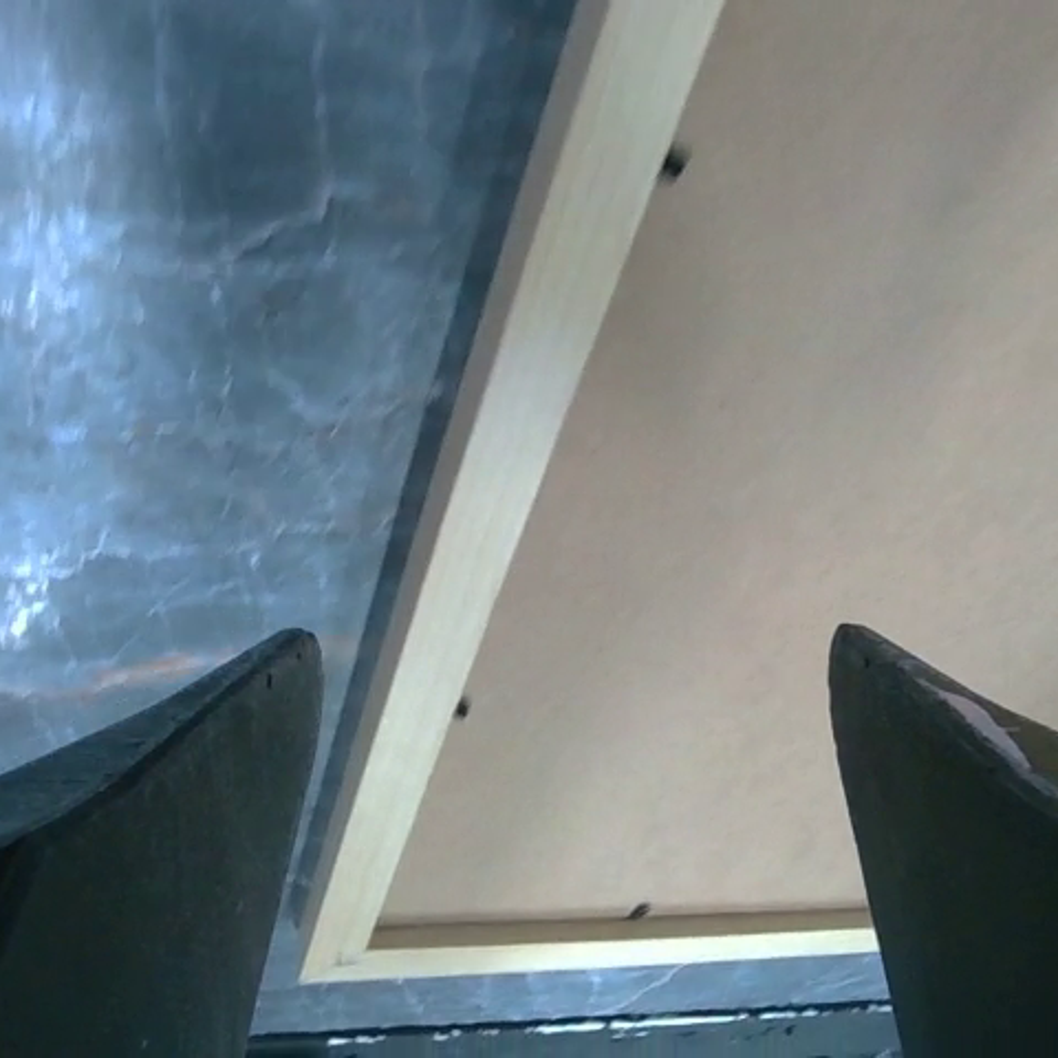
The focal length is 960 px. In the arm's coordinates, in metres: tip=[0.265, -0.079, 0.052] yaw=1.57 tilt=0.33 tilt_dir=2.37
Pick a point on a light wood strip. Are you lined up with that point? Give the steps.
Light wood strip: at (516, 441)
Going straight down, the gripper lands at: (524, 510)
Gap right in the image ~ -0.001 m
Gap up in the image ~ 0.015 m
Image right, in the arm's axes = (cos(yaw), sin(yaw)) = (cos(1.57), sin(1.57)) = (0.001, 1.000)
Image up, in the arm's axes = (-sin(yaw), cos(yaw)) = (-1.000, 0.001)
Move = gap right * image right + gap up * image up = -0.001 * (0.001, 1.000) + 0.015 * (-1.000, 0.001) = (-0.015, -0.001) m
Goal = tip + move = (0.265, -0.079) + (-0.015, -0.001) = (0.250, -0.080) m
Length of the move = sqrt((-0.015)**2 + (-0.001)**2) = 0.015 m
Lined up (within 0.02 m)? 0.015 < 0.02, so yes
